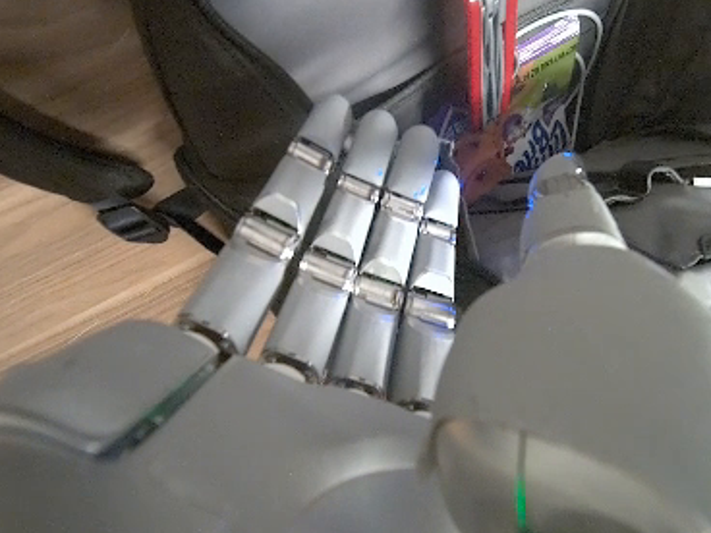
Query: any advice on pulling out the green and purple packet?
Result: Pinch it gently and keep clear of the white cable beside it so it doesn't snag.
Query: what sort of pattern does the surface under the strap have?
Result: It has a light brown wood grain pattern with fine streaks.
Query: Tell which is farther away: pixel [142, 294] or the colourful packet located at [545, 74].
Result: Pixel [142, 294].
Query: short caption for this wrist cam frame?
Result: Robot hand reaching toward an open bag
